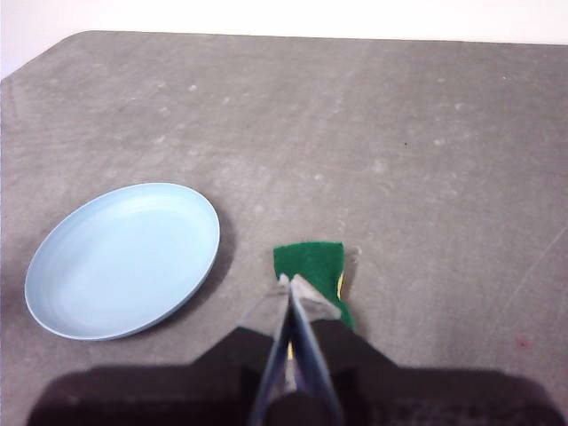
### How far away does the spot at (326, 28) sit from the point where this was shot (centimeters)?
Approximately 75.1 centimeters.

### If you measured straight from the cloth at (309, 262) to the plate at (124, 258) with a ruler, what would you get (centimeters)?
Straight line: 21.1 centimeters.

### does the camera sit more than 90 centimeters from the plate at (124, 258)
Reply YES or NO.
NO

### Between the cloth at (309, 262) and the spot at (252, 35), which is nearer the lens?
Going with the cloth at (309, 262).

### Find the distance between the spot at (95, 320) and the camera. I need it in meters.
About 0.388 meters.

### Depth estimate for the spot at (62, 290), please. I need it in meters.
About 0.416 meters.

